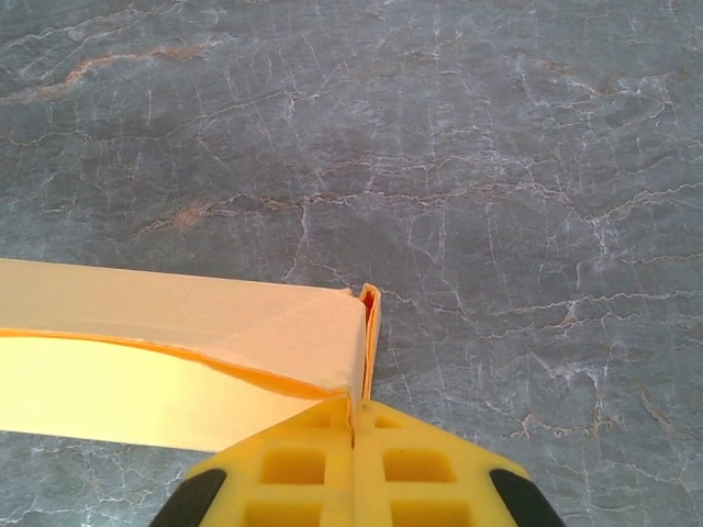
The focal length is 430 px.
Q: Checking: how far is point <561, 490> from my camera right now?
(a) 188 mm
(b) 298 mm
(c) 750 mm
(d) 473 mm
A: (a) 188 mm
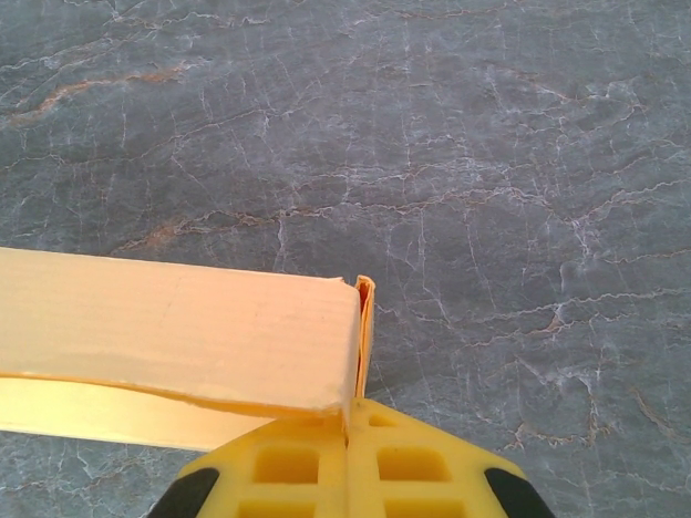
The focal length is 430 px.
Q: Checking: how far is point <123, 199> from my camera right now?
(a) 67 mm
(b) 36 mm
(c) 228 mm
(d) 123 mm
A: (c) 228 mm
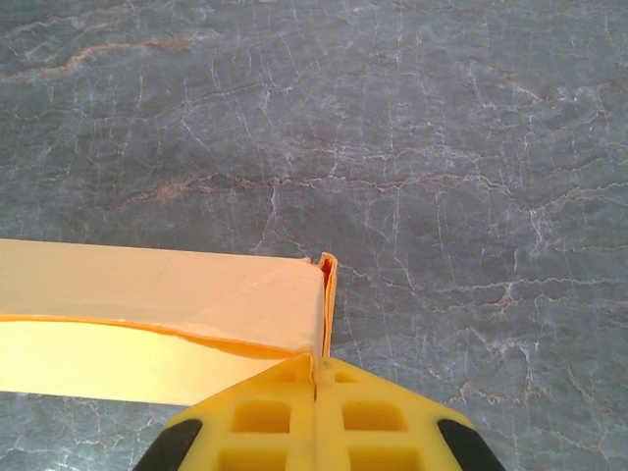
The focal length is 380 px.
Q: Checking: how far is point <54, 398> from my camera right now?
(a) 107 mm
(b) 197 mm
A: (b) 197 mm
